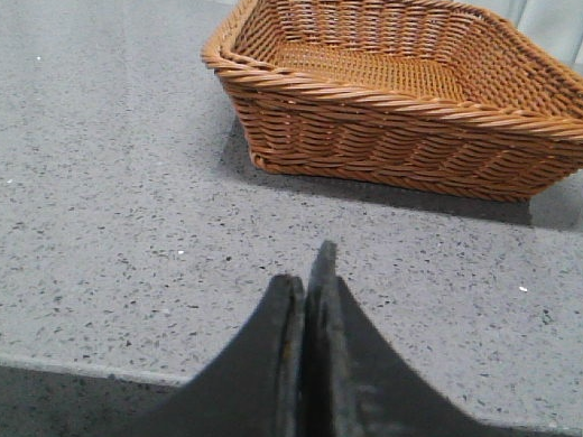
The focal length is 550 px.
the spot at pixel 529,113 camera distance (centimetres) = 27.6
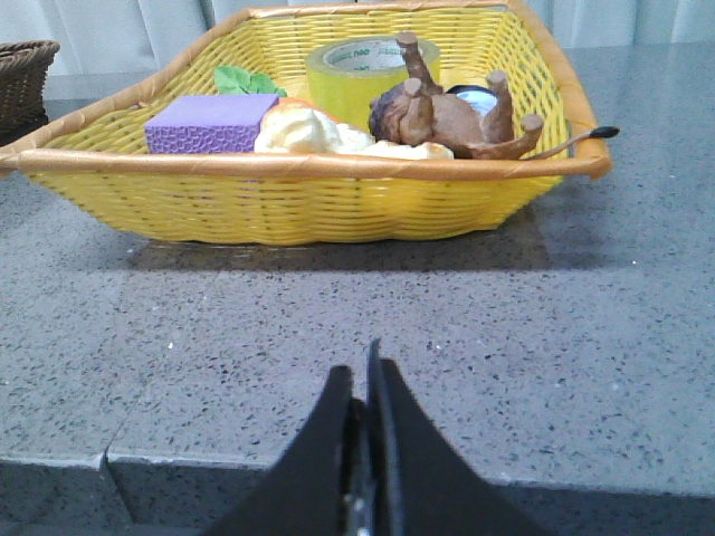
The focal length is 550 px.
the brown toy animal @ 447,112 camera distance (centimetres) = 28.1
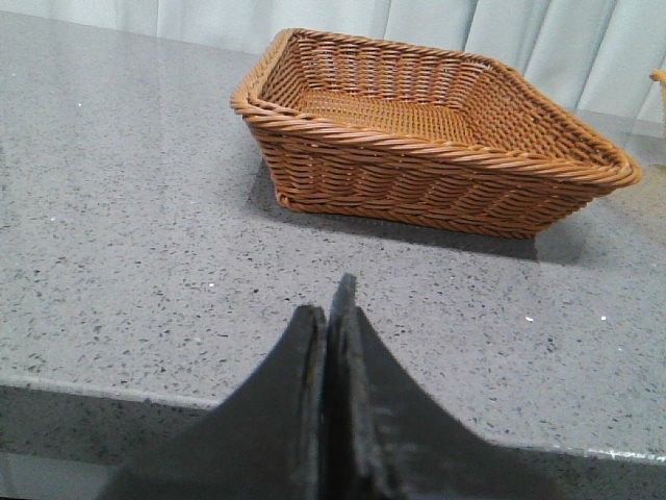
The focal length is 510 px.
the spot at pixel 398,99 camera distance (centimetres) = 57.6
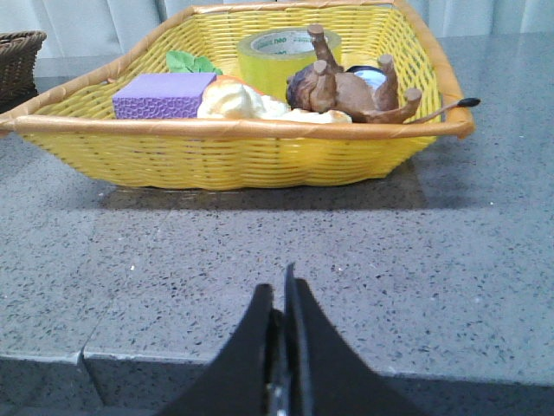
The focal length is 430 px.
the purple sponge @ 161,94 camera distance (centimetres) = 28.2
